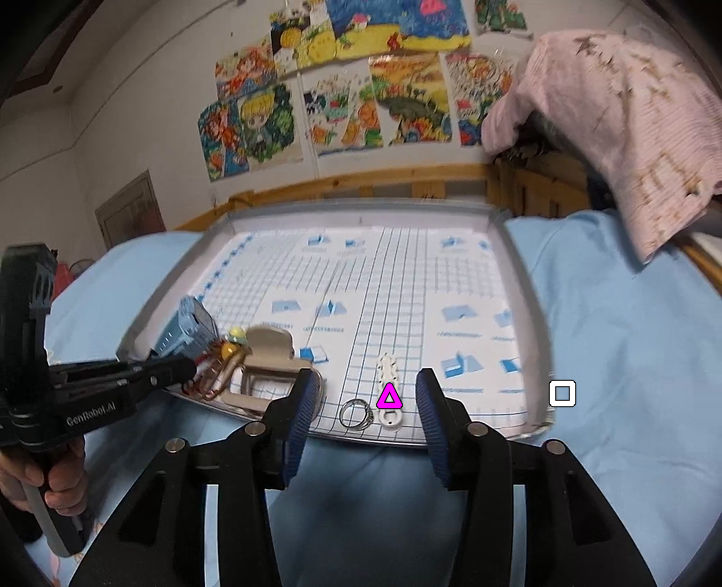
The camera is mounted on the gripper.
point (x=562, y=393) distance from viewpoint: 5 inches.
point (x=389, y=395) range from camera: 7 inches.
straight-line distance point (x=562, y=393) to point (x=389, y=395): 4 inches.
